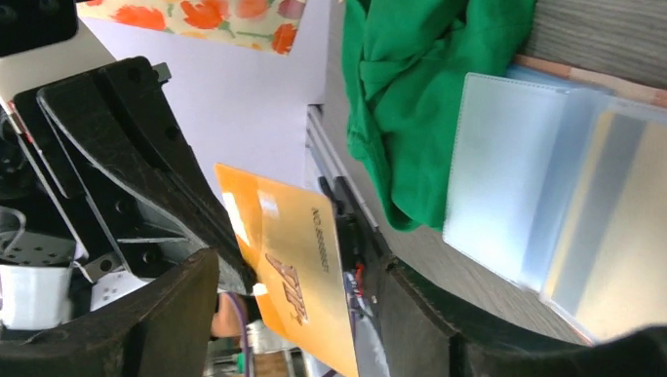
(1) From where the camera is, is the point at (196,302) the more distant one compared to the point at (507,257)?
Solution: no
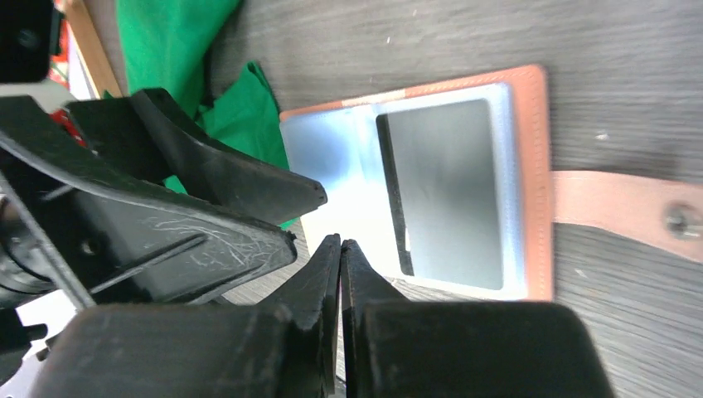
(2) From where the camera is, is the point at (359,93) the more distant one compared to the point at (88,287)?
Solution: yes
